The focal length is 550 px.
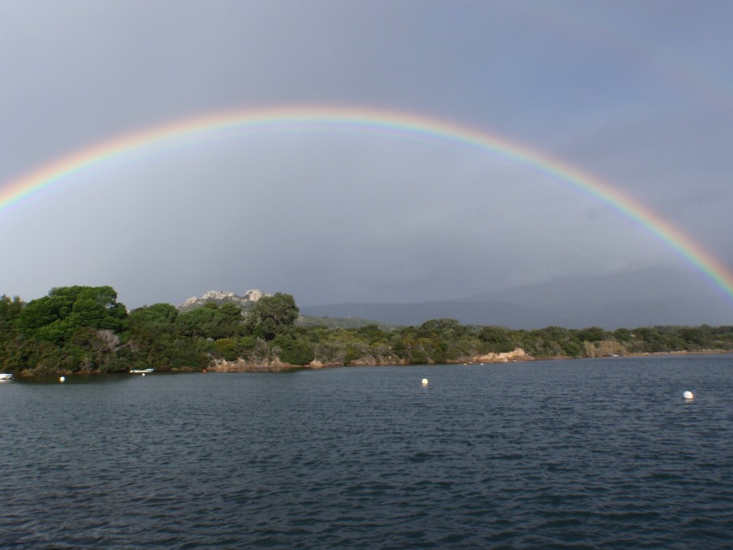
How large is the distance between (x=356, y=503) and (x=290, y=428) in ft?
69.8

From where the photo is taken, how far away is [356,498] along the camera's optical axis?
78.8 feet

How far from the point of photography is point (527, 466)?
98.5 ft

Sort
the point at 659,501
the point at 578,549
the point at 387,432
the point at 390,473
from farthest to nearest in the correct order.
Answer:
1. the point at 387,432
2. the point at 390,473
3. the point at 659,501
4. the point at 578,549

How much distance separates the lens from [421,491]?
25.1 m

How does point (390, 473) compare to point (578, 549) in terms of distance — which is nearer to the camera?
point (578, 549)

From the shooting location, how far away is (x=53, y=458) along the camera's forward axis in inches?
1281

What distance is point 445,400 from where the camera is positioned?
210 feet

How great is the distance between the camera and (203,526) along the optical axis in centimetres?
2054

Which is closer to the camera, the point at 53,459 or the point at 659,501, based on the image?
the point at 659,501

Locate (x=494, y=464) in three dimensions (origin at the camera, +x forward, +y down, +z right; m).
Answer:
(30.48, 10.38, 6.95)

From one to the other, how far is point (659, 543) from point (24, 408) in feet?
202

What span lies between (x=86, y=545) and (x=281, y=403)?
44.1 meters

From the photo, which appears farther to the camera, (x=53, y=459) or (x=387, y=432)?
(x=387, y=432)

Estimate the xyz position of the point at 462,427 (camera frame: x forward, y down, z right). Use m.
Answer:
(43.29, 11.89, 7.45)

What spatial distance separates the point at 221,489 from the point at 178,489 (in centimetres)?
205

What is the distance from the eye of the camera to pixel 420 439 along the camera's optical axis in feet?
125

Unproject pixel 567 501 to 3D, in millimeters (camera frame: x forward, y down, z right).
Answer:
(23742, 9576, 8484)

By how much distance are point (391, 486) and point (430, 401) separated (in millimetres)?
37209

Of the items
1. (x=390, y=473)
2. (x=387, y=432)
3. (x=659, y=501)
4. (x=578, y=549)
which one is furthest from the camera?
(x=387, y=432)

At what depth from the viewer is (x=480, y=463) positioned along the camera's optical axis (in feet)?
101

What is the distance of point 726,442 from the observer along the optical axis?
119 feet

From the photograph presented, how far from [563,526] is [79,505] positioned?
19.6 m
